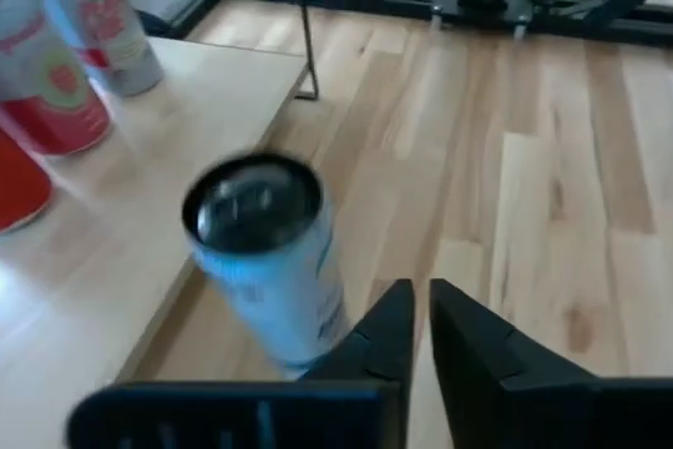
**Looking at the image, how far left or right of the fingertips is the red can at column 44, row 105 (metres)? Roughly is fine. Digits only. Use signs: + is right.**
-0.25

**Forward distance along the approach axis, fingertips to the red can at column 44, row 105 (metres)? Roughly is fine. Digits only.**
0.20

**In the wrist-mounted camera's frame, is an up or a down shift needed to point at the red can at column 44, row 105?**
up

